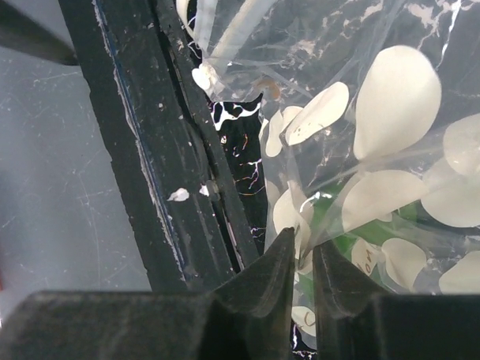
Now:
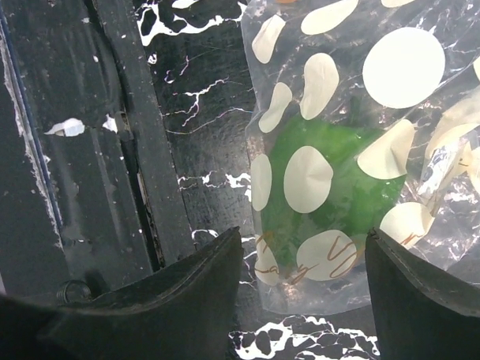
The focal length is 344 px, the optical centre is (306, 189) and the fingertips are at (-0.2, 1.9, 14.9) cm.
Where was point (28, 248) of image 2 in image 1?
[165, 281]
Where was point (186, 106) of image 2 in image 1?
[249, 173]
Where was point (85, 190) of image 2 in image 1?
[194, 239]
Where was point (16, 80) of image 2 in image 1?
[147, 166]
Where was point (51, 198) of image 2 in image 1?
[175, 246]
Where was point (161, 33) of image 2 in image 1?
[227, 119]
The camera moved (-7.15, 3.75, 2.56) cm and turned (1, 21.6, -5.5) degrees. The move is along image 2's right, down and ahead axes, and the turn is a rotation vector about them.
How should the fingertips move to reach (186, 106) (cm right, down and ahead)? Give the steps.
Same point in image 1: (249, 173)
Lens distortion: small
With the camera's turn undone = (249, 173) rotated by (-1, -21.6, 5.5) degrees = (102, 164)
Disparity in x = 102 - 186 = -84 px
Pixels from centre = 102 - 306 = -204 px
Depth = (focal length × move right - pixels from centre × move ahead) / disparity = (344 × (-7.15) - (-204) × 2.56) / (-84) = (-2459.6 - (-522.24)) / (-84) = -1937.36 / (-84) = 23.1 cm
Right of the camera = (x - centre x) × depth / focal length = (186 - 306) × 23.1 / 344 = -8.1 cm
Down from the camera = (y - centre y) × depth / focal length = (106 - 189) × 23.1 / 344 = -5.6 cm
Offset = (right, down, depth) - fingertips = (-8.1, -5.6, 23.1) - (-0.2, 1.9, 14.9) = (-7.9, -7.5, 8.2) cm
Between the fingers? no
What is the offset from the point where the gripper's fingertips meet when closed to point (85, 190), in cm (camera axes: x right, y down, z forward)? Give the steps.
Same point in image 1: (194, 239)
Lens distortion: small
With the camera's turn undone = (194, 239) rotated by (-1, -21.6, 5.5) degrees = (14, 237)
Disparity in x = 14 - 85 = -71 px
Pixels from centre = 14 - 306 = -292 px
Depth = (focal length × move right - pixels from centre × move ahead) / disparity = (344 × (-7.15) - (-292) × 2.56) / (-71) = (-2459.6 - (-747.52)) / (-71) = -1712.08 / (-71) = 24.1 cm
Right of the camera ≈ -15.7 cm
Down from the camera ≈ 0.1 cm
Offset = (right, down, depth) - fingertips = (-15.7, 0.1, 24.1) - (-0.2, 1.9, 14.9) = (-15.5, -1.8, 9.2) cm
Between the fingers? no
